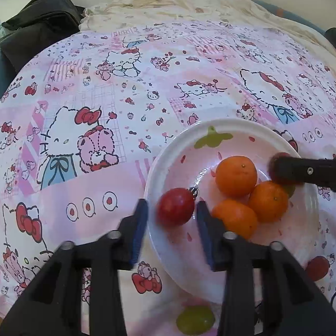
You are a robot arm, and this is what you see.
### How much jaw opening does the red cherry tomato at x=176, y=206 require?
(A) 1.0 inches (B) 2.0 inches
A

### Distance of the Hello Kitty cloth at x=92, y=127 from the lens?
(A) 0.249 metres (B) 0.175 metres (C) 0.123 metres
B

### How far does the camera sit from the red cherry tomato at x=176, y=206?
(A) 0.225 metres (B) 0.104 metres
B

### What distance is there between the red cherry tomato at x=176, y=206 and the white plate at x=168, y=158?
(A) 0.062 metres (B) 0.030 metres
A

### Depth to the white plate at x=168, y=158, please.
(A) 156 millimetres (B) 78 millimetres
A

